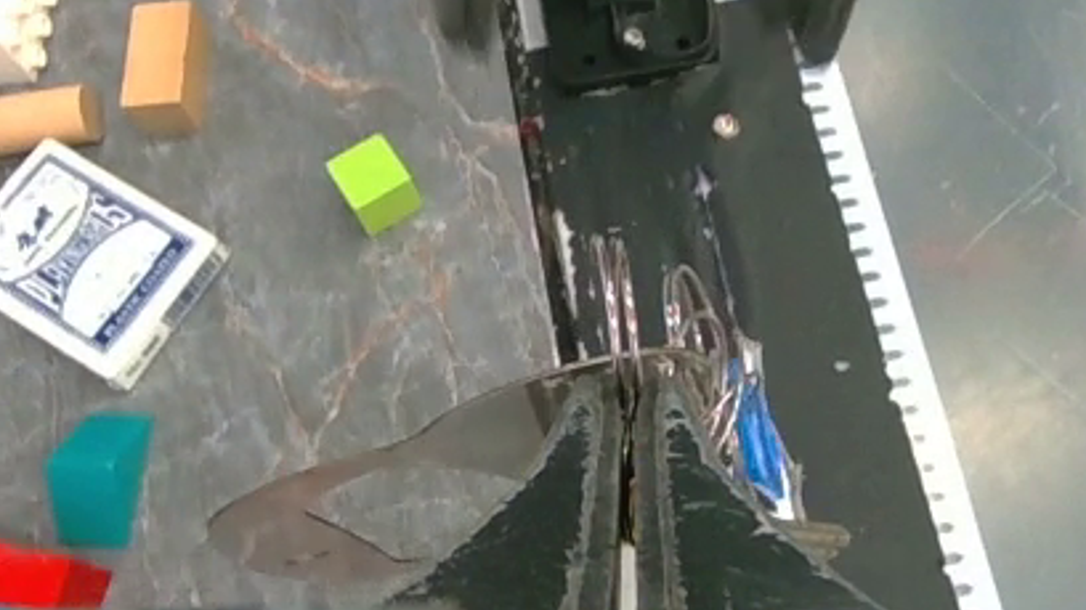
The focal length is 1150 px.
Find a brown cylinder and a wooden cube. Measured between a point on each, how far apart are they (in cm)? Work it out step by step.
Brown cylinder: at (3, 125), depth ≈ 45.8 cm
Wooden cube: at (168, 46), depth ≈ 46.6 cm
Gap in the image plane ≈ 7.1 cm
Depth gap = 46.6 − 45.8 = 0.8 cm
Distance = √(gap in the image plane² + depth gap²) = √(7.1² + 0.8²) = 7.1 cm
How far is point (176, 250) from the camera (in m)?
0.435
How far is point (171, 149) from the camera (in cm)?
47.4
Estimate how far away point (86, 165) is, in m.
0.449
